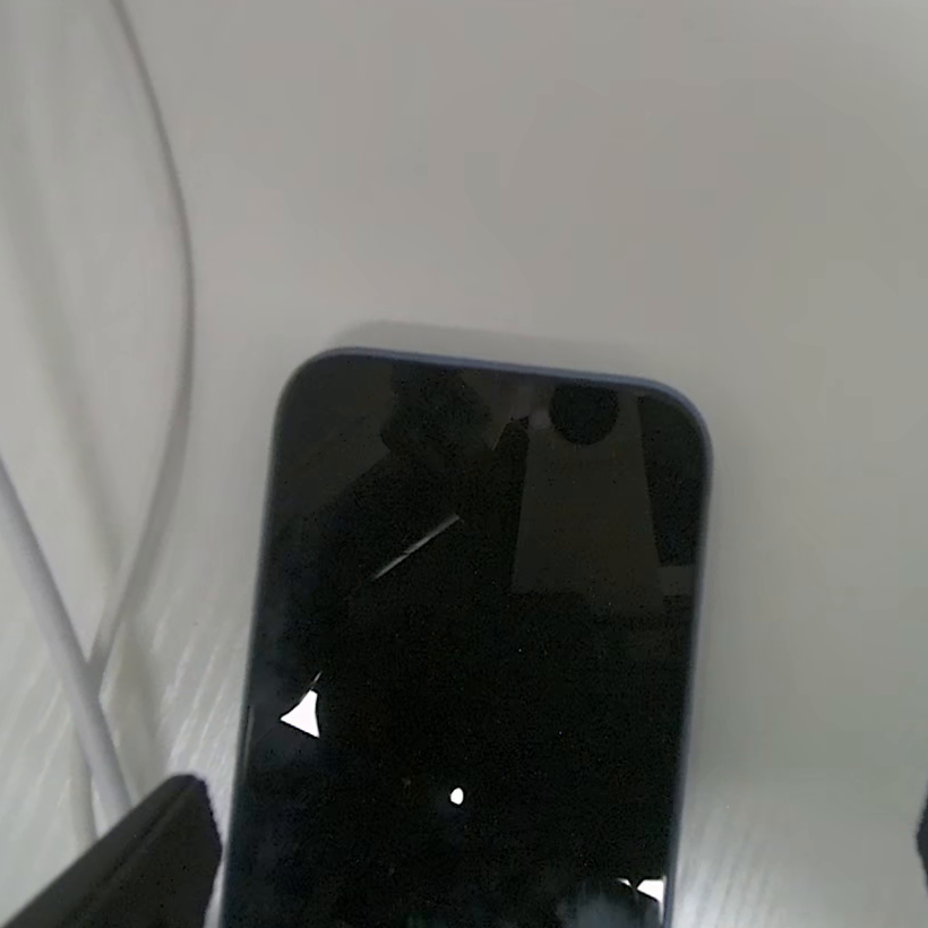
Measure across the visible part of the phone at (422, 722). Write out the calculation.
Real span ≈ 7.2 cm
Edges: (242, 706), (684, 746)
Span in the image = √((684 − 242)² + (746 − 706)²) = 444 px
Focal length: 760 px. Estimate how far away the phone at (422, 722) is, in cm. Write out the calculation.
Depth = focal length × real span ÷ span in the image = 760 × 7.2 ÷ 444 = 12.3 cm
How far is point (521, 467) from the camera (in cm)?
12.6
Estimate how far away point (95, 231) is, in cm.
13.7
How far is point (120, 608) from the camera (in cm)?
13.3
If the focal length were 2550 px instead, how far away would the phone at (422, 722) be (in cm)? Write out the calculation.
Depth = focal length × real span ÷ span in the image = 2550 × 7.2 ÷ 444 = 41.4 cm
